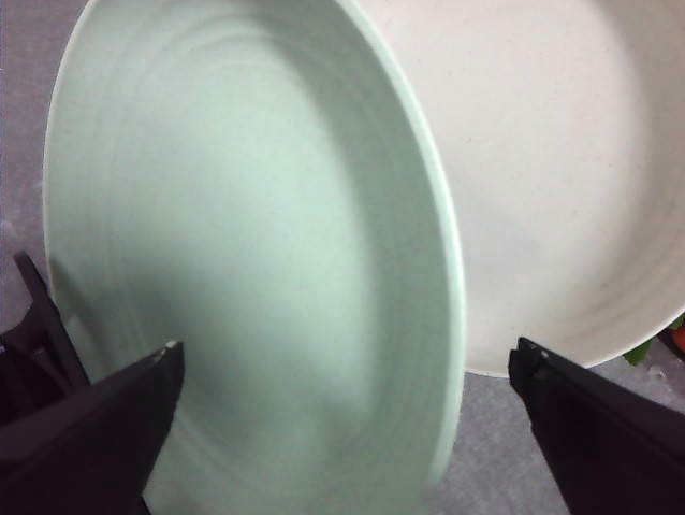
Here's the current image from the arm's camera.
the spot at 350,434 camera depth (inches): 5.5
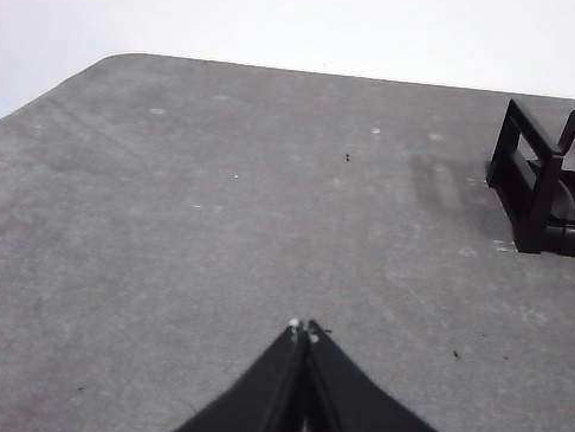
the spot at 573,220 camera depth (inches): 15.7
